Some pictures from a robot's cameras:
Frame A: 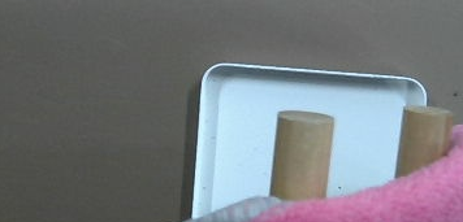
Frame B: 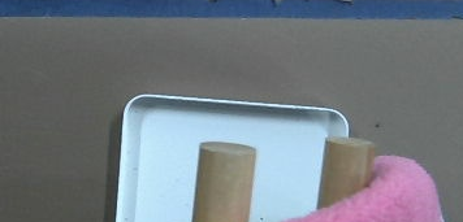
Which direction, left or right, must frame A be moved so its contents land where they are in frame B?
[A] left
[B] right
A
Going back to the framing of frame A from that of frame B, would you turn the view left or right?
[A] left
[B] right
A
